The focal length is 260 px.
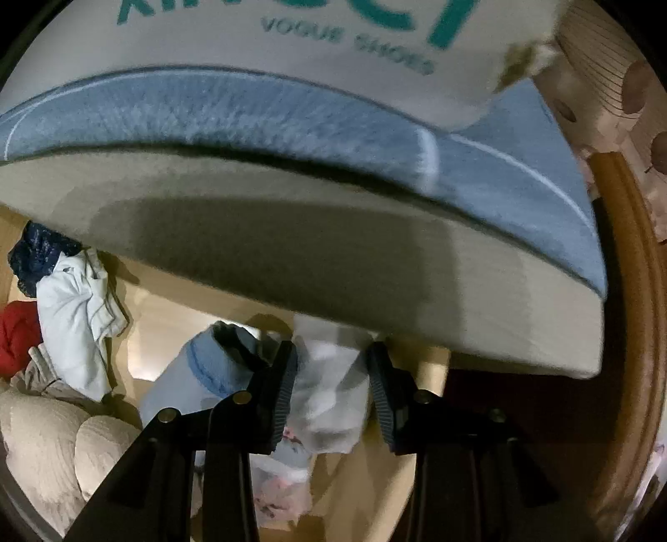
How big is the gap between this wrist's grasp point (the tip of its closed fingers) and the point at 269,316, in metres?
0.059

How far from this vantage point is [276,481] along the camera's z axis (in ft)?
0.364

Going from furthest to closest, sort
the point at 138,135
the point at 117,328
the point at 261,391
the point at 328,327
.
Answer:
the point at 117,328
the point at 328,327
the point at 261,391
the point at 138,135

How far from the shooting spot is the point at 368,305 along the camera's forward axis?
0.038 m

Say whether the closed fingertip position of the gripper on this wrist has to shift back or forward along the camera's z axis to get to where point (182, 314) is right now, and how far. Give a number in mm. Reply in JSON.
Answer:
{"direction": "forward", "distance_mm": 26}

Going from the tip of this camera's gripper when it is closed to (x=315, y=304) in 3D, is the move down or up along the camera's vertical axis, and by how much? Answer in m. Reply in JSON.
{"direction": "up", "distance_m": 0.033}

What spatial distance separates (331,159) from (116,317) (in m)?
0.181

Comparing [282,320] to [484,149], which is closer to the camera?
[484,149]

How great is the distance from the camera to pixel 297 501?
0.379 ft

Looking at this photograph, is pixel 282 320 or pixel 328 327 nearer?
pixel 328 327

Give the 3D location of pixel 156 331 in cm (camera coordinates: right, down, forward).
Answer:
(-12.4, 3.5, 14.8)

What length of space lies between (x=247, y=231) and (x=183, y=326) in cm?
15.2

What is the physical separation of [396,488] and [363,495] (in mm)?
29

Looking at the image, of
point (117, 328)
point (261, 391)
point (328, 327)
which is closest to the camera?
point (261, 391)

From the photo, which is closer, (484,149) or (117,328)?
(484,149)

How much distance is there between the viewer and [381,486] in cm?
9.6

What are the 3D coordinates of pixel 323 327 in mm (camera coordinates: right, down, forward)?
(-4, 19, 110)

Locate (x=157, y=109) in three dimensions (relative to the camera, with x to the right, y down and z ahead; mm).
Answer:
(-32, -32, 31)

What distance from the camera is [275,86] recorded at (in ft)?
0.114

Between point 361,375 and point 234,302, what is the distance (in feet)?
0.334

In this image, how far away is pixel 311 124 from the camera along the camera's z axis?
35 millimetres

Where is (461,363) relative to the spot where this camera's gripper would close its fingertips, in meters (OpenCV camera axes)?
(0.075, 0.011, 0.003)

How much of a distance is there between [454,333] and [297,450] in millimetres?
120

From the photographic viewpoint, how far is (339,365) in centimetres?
10.5

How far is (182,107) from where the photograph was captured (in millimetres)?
32

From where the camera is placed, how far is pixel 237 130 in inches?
1.36
